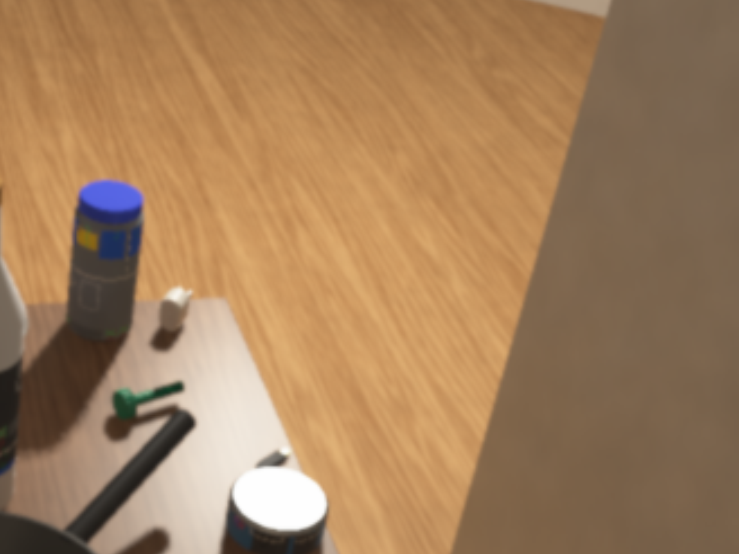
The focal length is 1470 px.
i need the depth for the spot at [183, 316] 4.9ft
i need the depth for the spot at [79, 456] 4.2ft
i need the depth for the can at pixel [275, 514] 4.0ft
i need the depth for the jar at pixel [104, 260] 4.5ft
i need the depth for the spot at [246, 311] 8.7ft
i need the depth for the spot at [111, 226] 4.5ft
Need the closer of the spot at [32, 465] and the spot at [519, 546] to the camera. the spot at [32, 465]
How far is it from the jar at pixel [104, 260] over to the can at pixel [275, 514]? 1.1ft
